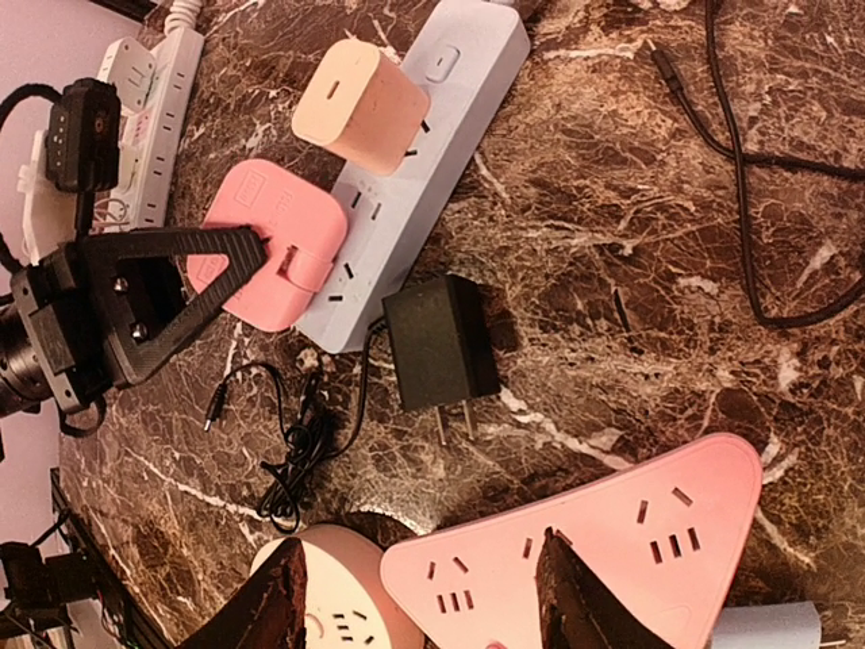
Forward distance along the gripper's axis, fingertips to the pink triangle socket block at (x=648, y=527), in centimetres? Still 2.2 cm.
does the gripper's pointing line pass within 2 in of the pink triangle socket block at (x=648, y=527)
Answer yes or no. no
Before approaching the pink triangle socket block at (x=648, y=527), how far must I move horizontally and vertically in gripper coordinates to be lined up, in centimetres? Go 7.1 cm to the right and 2.3 cm down.
